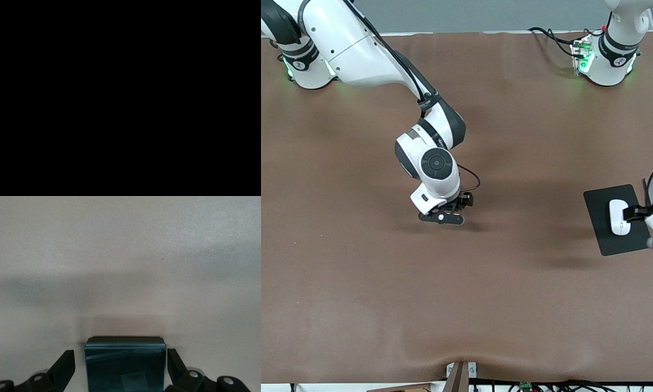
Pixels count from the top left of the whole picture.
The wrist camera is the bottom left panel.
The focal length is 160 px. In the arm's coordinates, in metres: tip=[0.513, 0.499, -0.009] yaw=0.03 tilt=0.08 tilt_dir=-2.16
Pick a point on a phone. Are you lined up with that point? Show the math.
Phone: pixel (125, 363)
Going straight down, the gripper lands at: (121, 352)
Error right in the picture ≈ 0.007 m
Error up in the picture ≈ 0.005 m (as if seen from straight overhead; perspective puts the point's pixel below the landing spot)
Picture right, in the arm's axes = (cos(yaw), sin(yaw)) = (cos(0.03), sin(0.03)) = (1.000, 0.030)
Picture up, in the arm's axes = (-sin(yaw), cos(yaw)) = (-0.030, 1.000)
Move = error right * picture right + error up * picture up = 0.007 * (1.000, 0.030) + 0.005 * (-0.030, 1.000) = (0.007, 0.005) m
New position = tip + move = (0.513, 0.499) + (0.007, 0.005) = (0.520, 0.504) m
Distance to move = sqrt(0.007^2 + 0.005^2) = 0.009 m
Lined up (within 0.02 m)? 0.009 < 0.02, so yes
